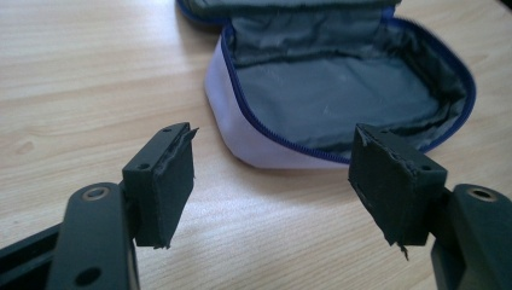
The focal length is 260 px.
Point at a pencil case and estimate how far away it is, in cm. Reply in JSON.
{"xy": [324, 64], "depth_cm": 24.4}
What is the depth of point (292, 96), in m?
0.214
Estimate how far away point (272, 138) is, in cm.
14.9
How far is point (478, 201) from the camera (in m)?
0.065
